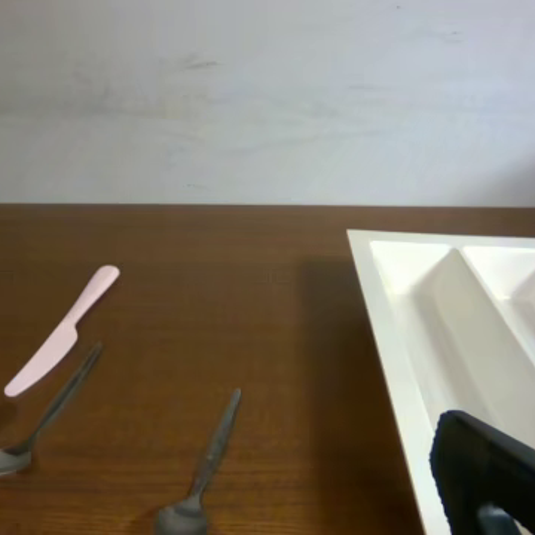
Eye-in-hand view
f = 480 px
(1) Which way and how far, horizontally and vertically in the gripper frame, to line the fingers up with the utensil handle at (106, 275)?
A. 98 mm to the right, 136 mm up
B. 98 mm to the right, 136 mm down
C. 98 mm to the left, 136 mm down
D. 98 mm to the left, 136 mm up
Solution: C
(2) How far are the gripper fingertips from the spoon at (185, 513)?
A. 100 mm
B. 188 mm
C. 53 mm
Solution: B
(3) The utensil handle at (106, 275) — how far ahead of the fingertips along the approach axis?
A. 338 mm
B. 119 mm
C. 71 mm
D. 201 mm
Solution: A
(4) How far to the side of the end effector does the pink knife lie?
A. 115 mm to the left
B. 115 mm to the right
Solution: A
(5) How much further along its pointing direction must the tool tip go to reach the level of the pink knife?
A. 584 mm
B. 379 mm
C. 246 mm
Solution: C
